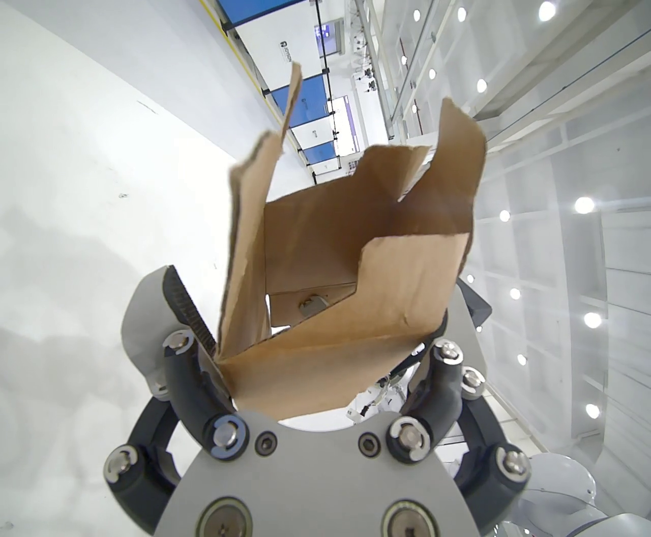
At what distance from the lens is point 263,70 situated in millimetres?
3406

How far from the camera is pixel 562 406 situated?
14.005 feet

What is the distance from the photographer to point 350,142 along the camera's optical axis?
6075 millimetres

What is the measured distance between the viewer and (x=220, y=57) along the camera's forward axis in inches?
94.82

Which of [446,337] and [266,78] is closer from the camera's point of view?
[446,337]

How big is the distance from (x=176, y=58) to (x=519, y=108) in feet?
17.884

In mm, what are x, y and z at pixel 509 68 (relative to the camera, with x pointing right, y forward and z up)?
(3121, 3585, 3351)

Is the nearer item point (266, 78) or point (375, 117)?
point (266, 78)

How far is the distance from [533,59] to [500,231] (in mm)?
3070

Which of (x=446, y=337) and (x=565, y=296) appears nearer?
(x=446, y=337)

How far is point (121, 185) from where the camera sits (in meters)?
0.239

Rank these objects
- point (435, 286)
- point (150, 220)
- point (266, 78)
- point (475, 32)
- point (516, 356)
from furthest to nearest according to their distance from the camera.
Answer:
point (516, 356) > point (475, 32) > point (266, 78) > point (150, 220) > point (435, 286)

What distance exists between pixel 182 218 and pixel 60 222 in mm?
155

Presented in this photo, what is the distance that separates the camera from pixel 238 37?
300.0cm

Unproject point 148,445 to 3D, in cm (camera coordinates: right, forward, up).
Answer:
(-5.2, 7.1, -5.3)

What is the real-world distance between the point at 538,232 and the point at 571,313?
5.066 feet

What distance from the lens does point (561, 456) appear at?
0.393 meters

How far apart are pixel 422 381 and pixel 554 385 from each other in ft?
21.865

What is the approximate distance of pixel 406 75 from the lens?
5.764m

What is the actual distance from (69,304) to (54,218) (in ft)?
0.221

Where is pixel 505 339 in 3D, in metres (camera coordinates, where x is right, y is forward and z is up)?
(4.358, 5.441, -1.496)

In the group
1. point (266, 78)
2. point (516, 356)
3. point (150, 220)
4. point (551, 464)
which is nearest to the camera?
point (150, 220)

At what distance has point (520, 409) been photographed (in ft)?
17.327
